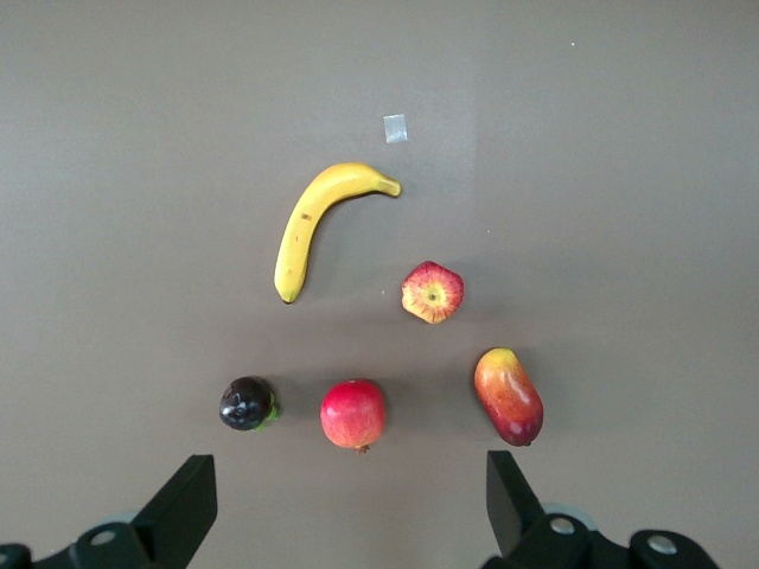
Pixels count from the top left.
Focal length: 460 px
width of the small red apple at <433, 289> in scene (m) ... 0.064
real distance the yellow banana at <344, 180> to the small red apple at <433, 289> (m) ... 0.154
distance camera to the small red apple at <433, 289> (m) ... 0.490
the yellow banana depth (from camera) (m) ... 0.503
